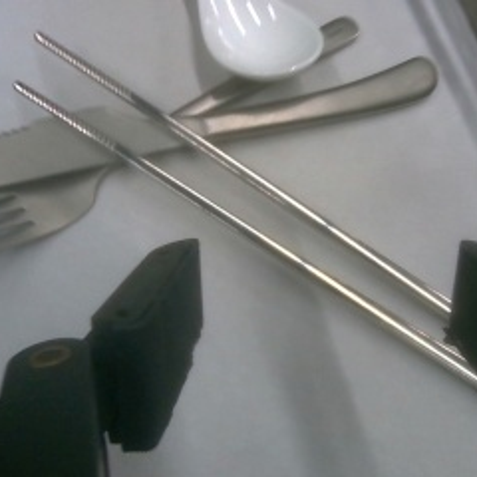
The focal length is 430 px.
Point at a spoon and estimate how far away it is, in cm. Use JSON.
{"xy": [263, 38], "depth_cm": 17.3}
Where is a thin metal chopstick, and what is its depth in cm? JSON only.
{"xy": [430, 344], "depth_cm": 16.3}
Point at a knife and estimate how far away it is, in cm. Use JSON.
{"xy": [20, 156], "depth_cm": 14.8}
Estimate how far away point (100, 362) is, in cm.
6.6
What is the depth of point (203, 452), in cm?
14.2
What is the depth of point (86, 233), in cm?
15.5
